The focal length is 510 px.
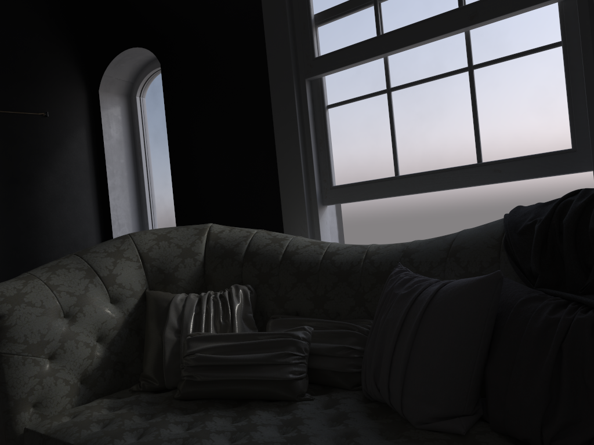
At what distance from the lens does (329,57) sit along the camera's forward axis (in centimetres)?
279

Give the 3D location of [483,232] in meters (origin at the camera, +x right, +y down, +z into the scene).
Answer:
(0.68, 0.00, 1.87)

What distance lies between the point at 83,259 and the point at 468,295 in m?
1.72

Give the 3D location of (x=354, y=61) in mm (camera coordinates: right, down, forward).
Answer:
(300, -900, 2701)

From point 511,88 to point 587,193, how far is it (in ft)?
2.85

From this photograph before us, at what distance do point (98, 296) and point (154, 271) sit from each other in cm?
28

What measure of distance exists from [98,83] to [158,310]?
281 cm

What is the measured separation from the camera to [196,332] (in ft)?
6.85

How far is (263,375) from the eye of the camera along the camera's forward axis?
5.93 ft

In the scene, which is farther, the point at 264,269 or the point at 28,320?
the point at 264,269

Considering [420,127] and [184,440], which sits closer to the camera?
[184,440]

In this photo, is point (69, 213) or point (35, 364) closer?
point (35, 364)

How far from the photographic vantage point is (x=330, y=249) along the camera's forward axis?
2.32m

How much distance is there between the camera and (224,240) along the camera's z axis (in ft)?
8.37

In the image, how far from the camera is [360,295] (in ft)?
6.83

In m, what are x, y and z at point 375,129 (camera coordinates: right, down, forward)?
(0.42, -0.55, 2.74)

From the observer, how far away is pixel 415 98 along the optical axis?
2.59 meters

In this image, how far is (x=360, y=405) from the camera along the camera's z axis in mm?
1692

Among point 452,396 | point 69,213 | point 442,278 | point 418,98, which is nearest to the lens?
point 452,396

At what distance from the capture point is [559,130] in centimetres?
220

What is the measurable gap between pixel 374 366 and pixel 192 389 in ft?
2.30

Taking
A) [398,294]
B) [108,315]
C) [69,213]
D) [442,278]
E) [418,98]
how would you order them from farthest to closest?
1. [69,213]
2. [418,98]
3. [108,315]
4. [442,278]
5. [398,294]

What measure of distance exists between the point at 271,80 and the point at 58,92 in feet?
6.95
